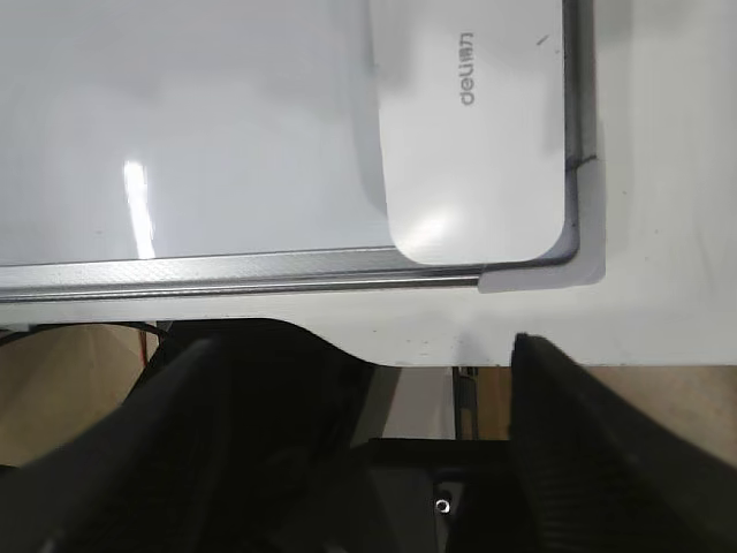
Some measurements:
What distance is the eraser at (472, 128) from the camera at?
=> 18.6 centimeters
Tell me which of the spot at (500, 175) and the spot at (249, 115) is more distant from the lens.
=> the spot at (249, 115)
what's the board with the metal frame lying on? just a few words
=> a white tabletop
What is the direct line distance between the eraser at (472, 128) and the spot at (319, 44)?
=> 7.6 centimeters
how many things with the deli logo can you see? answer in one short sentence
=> there's just one with the deli logo.
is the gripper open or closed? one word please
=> open
